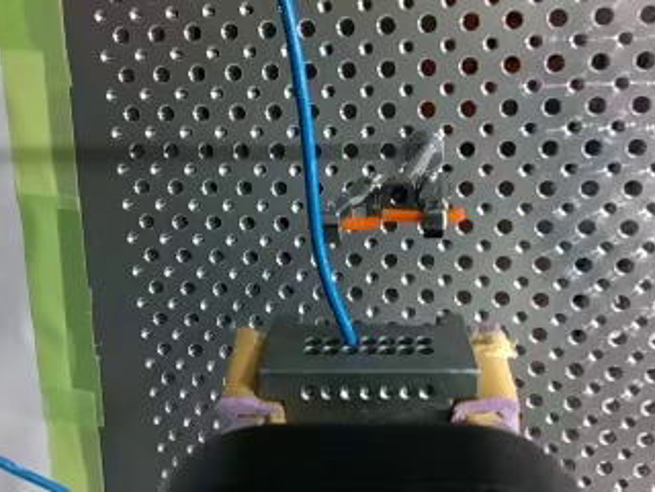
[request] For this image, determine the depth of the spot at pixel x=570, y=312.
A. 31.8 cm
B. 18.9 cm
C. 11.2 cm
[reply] A. 31.8 cm
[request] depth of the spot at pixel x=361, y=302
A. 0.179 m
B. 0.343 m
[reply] B. 0.343 m
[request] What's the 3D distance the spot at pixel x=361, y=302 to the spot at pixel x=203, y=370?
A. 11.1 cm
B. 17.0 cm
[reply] A. 11.1 cm
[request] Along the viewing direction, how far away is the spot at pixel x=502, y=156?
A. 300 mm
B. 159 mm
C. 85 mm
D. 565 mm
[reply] A. 300 mm
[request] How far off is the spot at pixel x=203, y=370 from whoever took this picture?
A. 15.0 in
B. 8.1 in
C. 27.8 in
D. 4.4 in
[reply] A. 15.0 in
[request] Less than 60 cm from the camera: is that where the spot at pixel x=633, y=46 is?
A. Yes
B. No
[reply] A. Yes
